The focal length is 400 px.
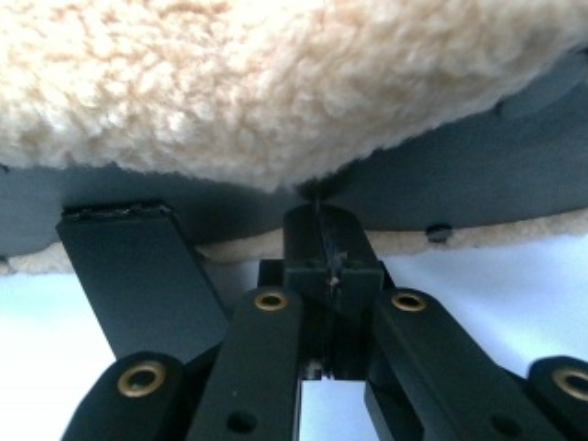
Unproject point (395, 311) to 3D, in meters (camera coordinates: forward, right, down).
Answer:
(0.069, 0.017, 0.016)

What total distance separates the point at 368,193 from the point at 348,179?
0.52 inches

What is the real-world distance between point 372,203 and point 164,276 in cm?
6.1

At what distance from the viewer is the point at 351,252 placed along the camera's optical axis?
0.08 m

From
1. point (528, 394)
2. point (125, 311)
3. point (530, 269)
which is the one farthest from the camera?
point (530, 269)

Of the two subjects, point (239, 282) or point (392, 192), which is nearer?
point (392, 192)

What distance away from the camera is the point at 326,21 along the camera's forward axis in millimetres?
58

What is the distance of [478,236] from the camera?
0.15 meters

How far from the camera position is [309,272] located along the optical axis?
0.08m

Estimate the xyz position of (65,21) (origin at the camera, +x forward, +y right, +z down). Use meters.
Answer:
(0.059, -0.035, -0.030)

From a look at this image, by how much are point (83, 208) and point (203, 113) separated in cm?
6.2

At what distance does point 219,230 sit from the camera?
13.9cm

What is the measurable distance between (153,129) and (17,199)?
0.06 metres

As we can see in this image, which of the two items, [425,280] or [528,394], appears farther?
[425,280]

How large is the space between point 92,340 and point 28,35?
131 millimetres

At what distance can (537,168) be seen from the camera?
0.10m

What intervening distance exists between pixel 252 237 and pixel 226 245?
12mm

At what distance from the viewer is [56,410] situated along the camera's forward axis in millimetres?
143

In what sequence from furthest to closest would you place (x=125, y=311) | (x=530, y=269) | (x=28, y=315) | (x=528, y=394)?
1. (x=28, y=315)
2. (x=530, y=269)
3. (x=125, y=311)
4. (x=528, y=394)

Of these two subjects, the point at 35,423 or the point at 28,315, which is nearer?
the point at 35,423

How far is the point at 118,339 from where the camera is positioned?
0.10 m

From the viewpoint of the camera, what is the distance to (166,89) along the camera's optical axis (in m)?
0.06

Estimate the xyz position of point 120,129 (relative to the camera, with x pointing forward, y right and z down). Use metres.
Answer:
(0.062, -0.028, -0.014)
